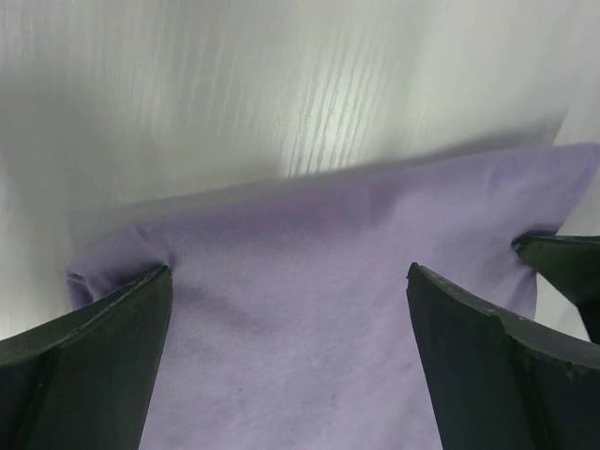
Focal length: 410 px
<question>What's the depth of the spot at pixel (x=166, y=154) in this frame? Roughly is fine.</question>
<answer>About 14 centimeters from the camera.</answer>
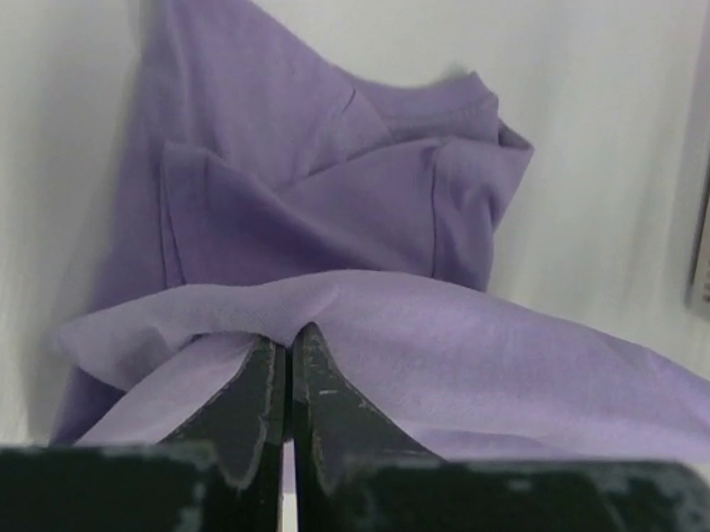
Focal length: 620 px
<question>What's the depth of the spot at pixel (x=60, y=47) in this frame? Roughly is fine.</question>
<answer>About 24 centimeters from the camera.</answer>
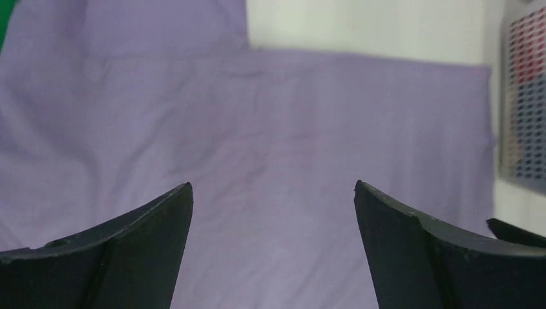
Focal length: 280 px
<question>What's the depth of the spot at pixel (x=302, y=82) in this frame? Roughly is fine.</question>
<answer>About 32 centimeters from the camera.</answer>
